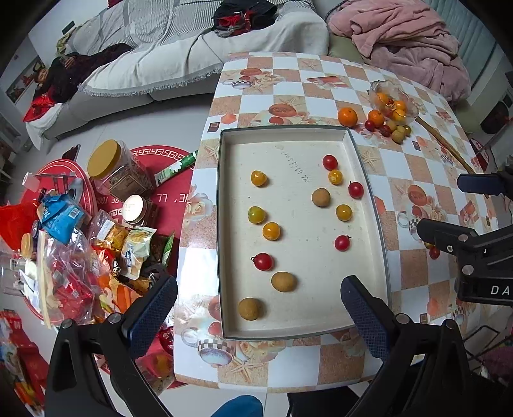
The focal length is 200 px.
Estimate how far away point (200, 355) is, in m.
0.208
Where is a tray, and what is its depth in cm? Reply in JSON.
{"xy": [299, 171], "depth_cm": 28.6}
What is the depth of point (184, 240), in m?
0.266
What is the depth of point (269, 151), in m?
0.301
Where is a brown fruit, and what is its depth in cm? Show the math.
Position in the image: (249, 309)
Edge pixels: (237, 309), (261, 309)
Apparent size = 261 - 237 = 24 px
True size: about 2.7 cm
Distance = focal length * true size / apparent size = 200 * 2.7 / 24 = 22.5 cm
